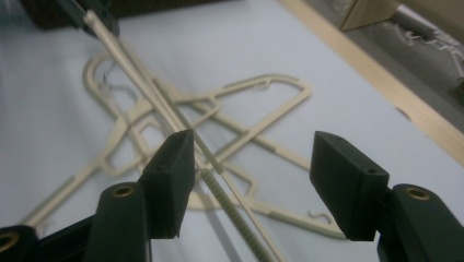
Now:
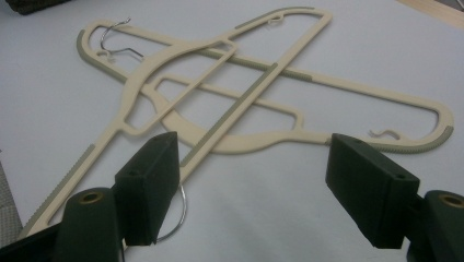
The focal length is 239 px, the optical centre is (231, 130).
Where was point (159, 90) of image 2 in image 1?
[142, 134]
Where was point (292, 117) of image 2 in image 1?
[248, 184]
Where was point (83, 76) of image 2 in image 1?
[81, 106]
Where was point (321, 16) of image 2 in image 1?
[302, 90]
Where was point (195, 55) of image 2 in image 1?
[183, 106]
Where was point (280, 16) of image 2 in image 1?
[267, 82]
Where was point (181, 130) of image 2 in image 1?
hidden
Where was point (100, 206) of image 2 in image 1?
on the gripper
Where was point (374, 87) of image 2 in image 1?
hidden
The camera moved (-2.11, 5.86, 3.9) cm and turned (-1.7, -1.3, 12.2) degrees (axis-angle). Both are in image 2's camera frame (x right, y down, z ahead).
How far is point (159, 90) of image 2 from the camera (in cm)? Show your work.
Match in image 1: (142, 134)
Lens distortion: small
Corrected for the turn = (142, 134) rotated by (1.7, 1.3, -12.2) degrees = (150, 145)
Shift in y = 145 - 90 = 55 px
Pixels from centre = 145 - 130 = 15 px
Depth = (focal length · move down - pixels from centre · move ahead) / shift = (239 · 5.86 - 15 · 3.9) / 55 = (1400.54 - 58.5) / 55 = 1342.04 / 55 = 24.4 cm
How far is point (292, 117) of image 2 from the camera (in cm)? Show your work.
Match in image 1: (248, 184)
Lens distortion: small
Corrected for the turn = (248, 184) rotated by (1.7, 1.3, -12.2) degrees = (264, 171)
Shift in y = 171 - 117 = 54 px
Pixels from centre = 171 - 130 = 41 px
Depth = (focal length · move down - pixels from centre · move ahead) / shift = (239 · 5.86 - 41 · 3.9) / 54 = (1400.54 - 159.9) / 54 = 1240.64 / 54 = 23.0 cm
